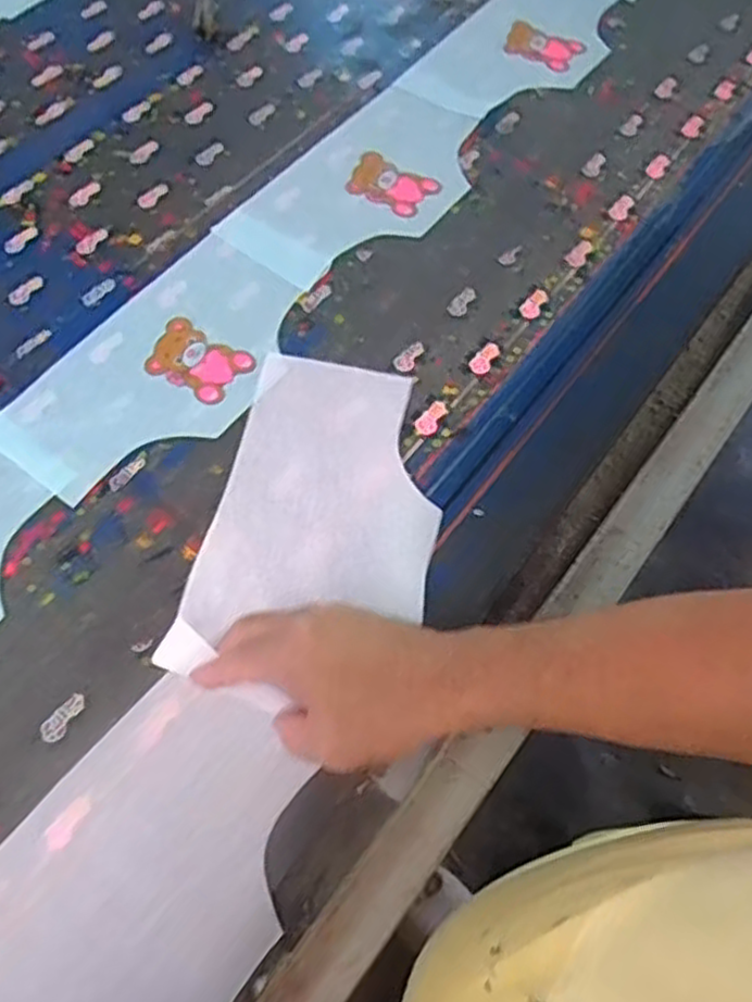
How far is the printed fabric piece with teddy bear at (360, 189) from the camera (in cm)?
73.8
